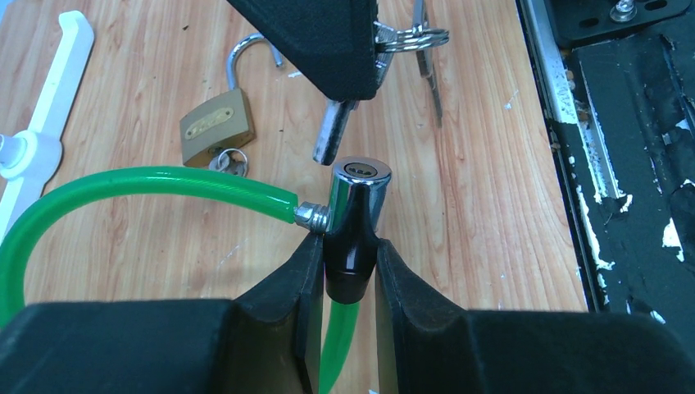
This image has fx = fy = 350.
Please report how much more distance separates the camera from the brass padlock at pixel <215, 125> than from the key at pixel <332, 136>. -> 190 mm.
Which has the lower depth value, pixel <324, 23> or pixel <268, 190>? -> Pixel <324, 23>.
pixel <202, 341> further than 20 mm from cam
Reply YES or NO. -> YES.
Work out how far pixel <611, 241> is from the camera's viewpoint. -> 192 mm.
